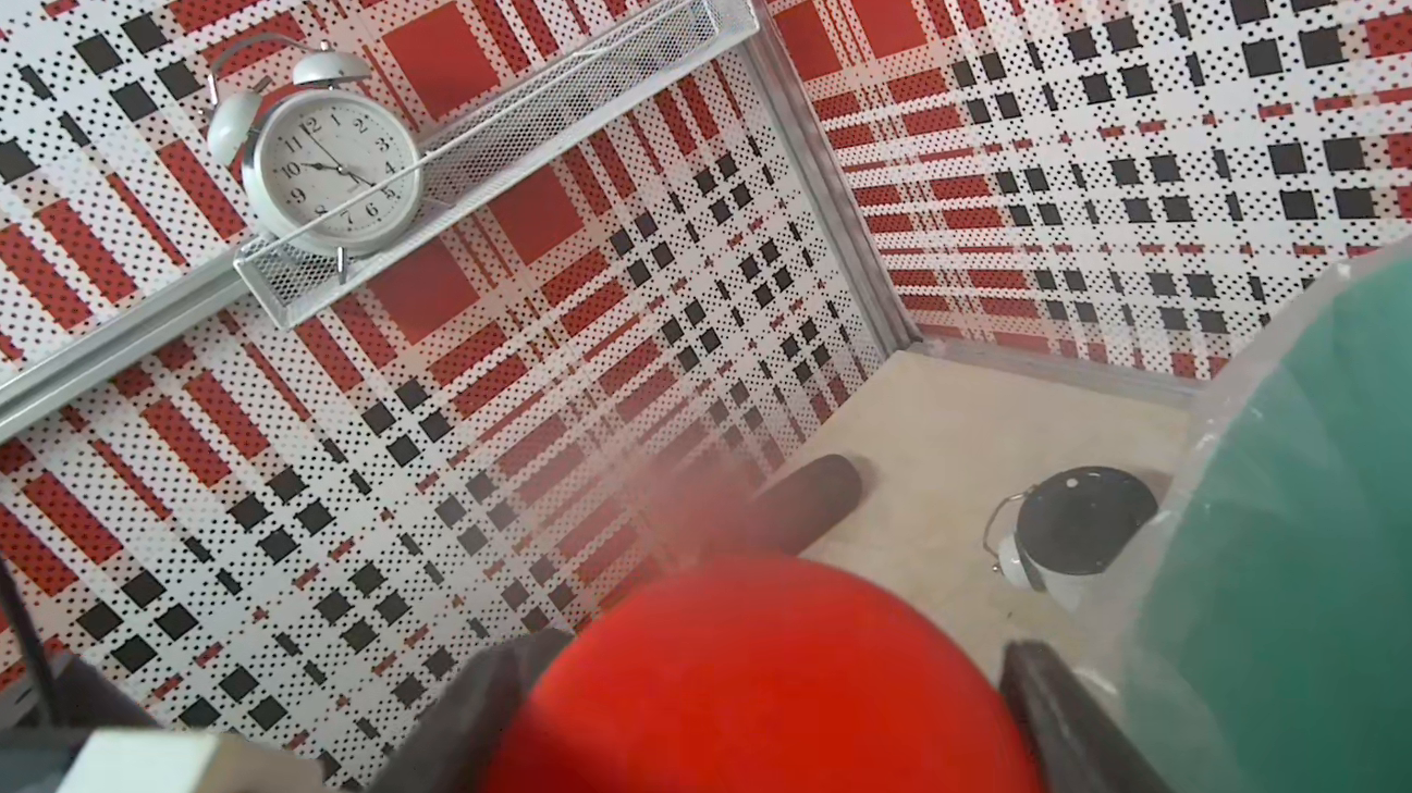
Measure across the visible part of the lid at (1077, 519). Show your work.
True size ≈ 8.5 cm
Edge pixels: (1036, 565), (1122, 470)
Size in pixels = sqrt((1122 - 1036)^2 + (565 - 470)^2) = 128 px
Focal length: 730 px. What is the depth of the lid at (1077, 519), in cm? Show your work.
Distance from the camera = focal length * true size / size in pixels = 730 * 8.5 / 128 = 48.5 cm
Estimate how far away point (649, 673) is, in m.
0.080
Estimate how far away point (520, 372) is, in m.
0.689
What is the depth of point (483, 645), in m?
0.691
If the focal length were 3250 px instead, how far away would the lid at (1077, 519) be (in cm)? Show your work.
Distance from the camera = focal length * true size / size in pixels = 3250 * 8.5 / 128 = 215.8 cm
